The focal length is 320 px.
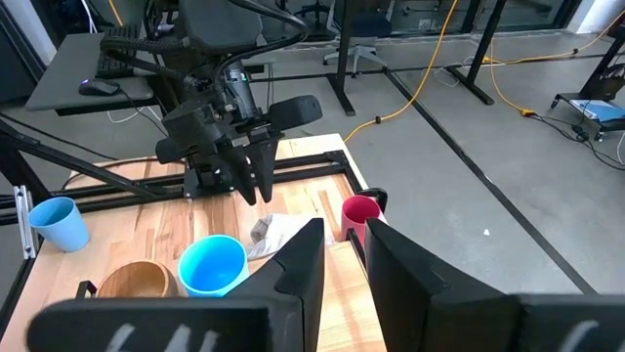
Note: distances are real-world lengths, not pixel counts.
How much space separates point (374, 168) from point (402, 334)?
228.4cm

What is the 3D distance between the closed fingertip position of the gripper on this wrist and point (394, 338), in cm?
3.9

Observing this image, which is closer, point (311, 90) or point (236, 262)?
point (236, 262)

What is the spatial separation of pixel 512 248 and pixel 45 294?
208.2cm

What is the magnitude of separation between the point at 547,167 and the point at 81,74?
117.07 inches

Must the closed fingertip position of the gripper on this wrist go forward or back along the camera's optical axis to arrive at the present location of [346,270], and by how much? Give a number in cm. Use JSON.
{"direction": "forward", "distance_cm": 40.9}

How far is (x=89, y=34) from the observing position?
1.414m

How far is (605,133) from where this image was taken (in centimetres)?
280.5

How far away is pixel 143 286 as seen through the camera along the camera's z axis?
1.464 ft

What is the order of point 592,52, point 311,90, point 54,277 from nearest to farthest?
point 54,277, point 311,90, point 592,52

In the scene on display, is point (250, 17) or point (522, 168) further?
point (522, 168)

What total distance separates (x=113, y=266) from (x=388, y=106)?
2.748 m

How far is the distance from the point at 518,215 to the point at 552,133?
1289 mm

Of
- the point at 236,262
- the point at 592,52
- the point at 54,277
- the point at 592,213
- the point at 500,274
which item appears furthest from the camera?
the point at 592,52

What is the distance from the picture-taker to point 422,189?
2187mm

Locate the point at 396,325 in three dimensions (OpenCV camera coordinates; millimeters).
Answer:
(19, 36, 77)

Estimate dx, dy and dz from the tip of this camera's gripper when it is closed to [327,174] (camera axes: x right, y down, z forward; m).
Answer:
(0.015, -0.025, 0.795)

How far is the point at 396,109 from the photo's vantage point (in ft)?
9.841

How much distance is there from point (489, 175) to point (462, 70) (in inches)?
74.71

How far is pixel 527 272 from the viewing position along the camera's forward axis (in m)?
1.731

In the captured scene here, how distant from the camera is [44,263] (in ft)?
2.124

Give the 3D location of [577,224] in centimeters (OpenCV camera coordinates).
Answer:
(167.5, 30.8, 202.8)

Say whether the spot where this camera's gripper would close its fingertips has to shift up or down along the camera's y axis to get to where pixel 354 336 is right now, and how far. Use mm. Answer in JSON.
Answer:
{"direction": "down", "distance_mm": 205}

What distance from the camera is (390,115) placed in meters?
2.877

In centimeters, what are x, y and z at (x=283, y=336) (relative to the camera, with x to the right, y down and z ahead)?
(-0.4, 1.9, 3.8)

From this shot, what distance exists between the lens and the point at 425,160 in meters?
2.428

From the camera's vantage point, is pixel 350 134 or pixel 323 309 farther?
pixel 350 134
